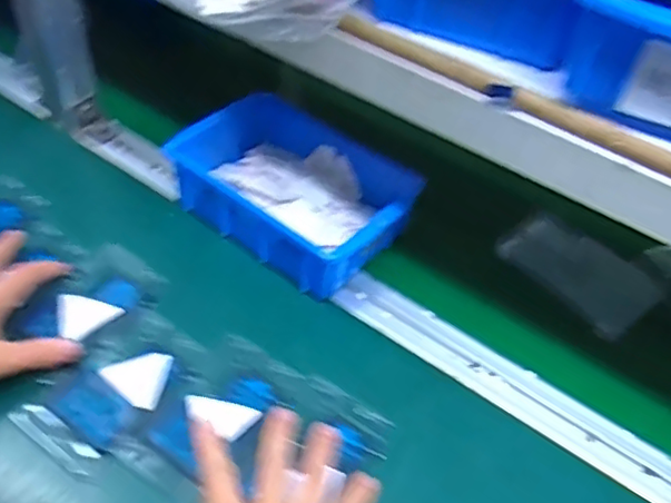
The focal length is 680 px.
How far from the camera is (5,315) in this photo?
0.511 meters

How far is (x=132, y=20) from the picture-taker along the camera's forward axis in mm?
823

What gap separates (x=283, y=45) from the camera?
1.420 feet

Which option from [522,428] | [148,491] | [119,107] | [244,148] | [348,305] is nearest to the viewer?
[148,491]

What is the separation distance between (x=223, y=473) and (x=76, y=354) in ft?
0.503

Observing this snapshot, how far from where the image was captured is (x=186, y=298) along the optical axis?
22.97 inches

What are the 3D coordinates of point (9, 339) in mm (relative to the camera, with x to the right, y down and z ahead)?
(-243, 66, 496)

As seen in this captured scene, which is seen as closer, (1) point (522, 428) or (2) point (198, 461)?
(2) point (198, 461)

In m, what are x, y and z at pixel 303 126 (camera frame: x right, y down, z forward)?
(-0.033, -0.128, 0.696)

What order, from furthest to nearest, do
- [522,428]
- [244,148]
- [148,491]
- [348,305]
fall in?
[244,148], [348,305], [522,428], [148,491]

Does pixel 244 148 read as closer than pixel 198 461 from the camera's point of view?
No

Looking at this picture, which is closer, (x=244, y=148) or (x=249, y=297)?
(x=249, y=297)

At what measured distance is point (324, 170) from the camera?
0.643m

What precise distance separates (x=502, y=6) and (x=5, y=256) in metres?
0.421

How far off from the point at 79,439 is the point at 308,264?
21.2 centimetres

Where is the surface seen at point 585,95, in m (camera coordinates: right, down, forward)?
(0.139, -0.087, 0.385)

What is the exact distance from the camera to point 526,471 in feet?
1.614

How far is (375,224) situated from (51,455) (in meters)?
0.293

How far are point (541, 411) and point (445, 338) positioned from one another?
0.300 ft

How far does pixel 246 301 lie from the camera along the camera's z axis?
58.6 cm

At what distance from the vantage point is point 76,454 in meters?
0.460

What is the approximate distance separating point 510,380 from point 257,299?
21.7cm

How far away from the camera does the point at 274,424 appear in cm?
47.7
